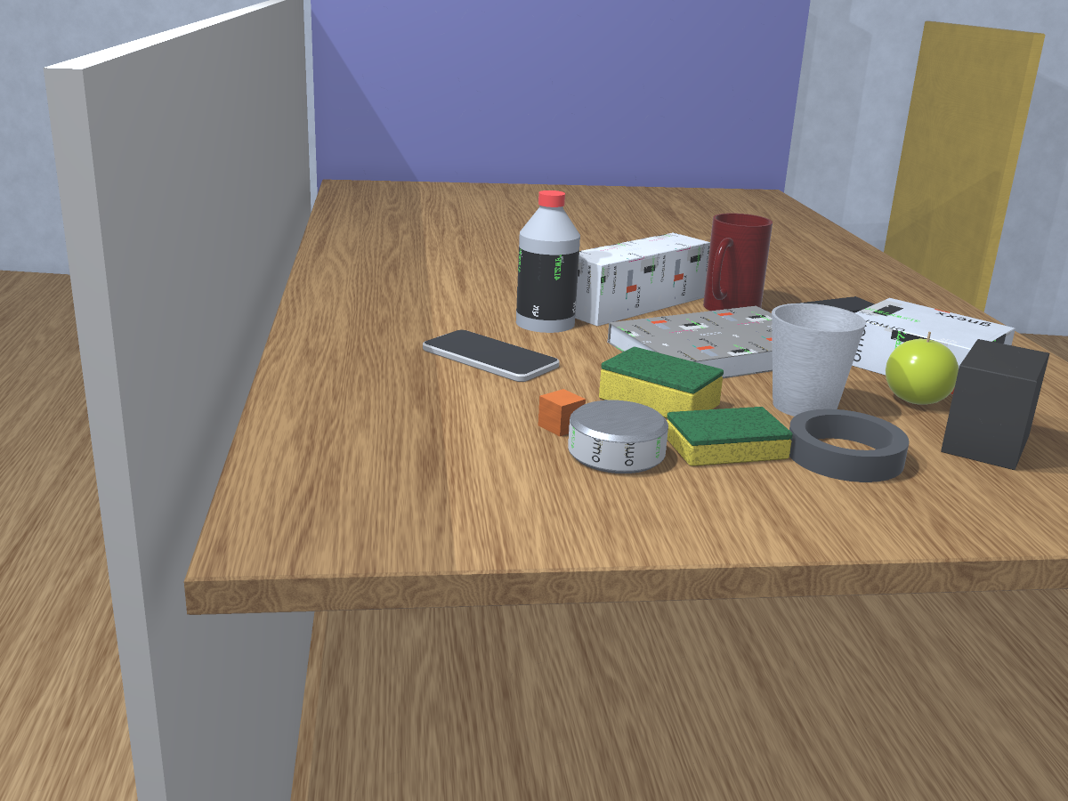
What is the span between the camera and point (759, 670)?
1953mm

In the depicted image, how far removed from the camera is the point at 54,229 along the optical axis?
4.04 metres

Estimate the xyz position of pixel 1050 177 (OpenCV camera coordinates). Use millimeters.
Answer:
(1857, -801, 3739)

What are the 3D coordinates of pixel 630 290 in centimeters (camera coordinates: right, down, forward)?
(11.7, -13.3, 125.6)

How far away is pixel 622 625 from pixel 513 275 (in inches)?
36.06

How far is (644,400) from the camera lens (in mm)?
994

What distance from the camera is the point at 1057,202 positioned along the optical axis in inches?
148.45

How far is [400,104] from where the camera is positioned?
194.6cm

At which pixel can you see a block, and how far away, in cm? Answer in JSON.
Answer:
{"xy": [558, 410], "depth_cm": 93.2}

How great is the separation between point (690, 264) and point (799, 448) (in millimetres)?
471

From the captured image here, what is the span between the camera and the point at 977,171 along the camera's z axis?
10.650 feet

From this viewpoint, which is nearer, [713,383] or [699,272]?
[713,383]

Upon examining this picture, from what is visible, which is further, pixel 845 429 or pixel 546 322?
pixel 546 322

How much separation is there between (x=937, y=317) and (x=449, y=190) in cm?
103.4

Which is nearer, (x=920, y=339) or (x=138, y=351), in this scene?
(x=138, y=351)

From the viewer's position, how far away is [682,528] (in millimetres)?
793

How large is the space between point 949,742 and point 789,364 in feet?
3.68

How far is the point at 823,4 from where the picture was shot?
3.57m

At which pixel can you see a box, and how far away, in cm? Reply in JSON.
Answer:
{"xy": [994, 403], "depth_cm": 90.7}
